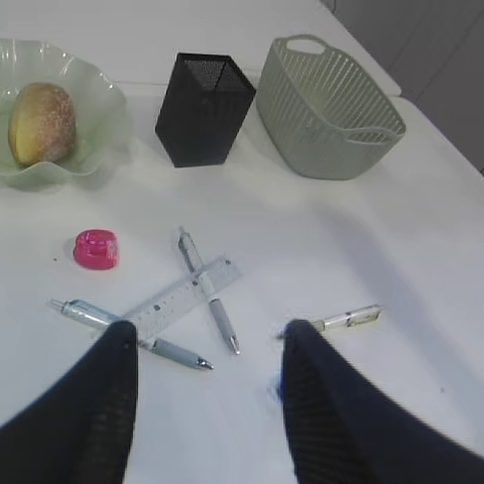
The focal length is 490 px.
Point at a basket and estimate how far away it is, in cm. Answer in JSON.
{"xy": [326, 145], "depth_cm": 63.2}
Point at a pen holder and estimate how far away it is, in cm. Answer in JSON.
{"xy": [209, 95], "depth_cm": 53.1}
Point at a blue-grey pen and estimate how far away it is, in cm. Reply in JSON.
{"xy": [187, 246], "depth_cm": 51.0}
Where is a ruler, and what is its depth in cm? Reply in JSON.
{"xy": [177, 299], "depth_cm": 45.8}
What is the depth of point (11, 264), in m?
0.44
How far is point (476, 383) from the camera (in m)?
0.53
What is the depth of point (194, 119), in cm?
55.1
